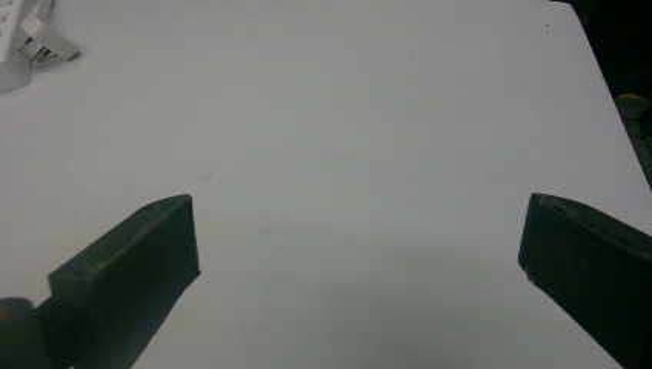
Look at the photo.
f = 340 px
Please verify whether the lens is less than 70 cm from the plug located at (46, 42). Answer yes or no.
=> yes
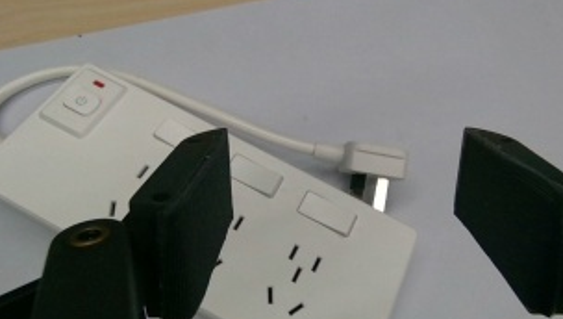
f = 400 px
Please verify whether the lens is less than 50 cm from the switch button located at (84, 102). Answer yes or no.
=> yes
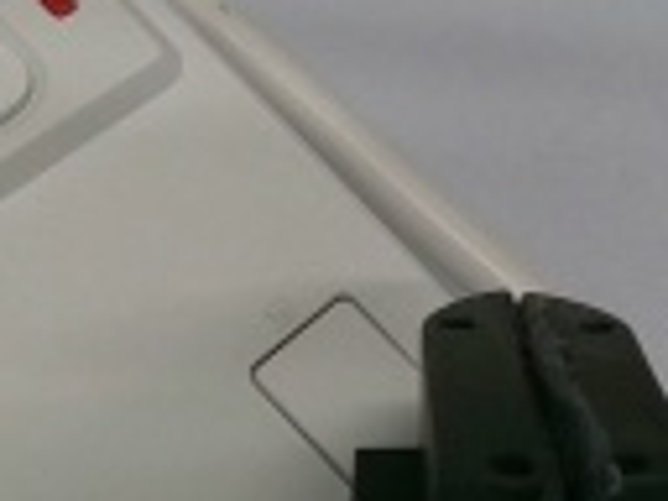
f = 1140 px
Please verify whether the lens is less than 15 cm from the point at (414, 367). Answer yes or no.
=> yes
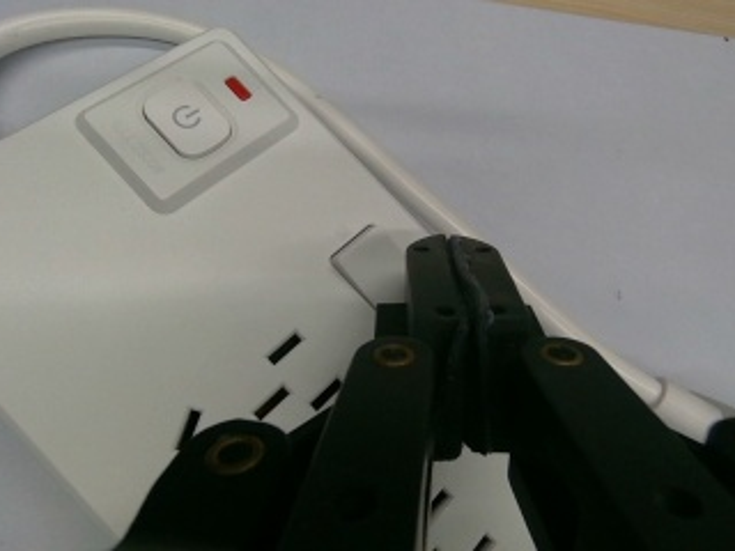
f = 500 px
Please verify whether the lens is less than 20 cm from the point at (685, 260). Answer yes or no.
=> yes
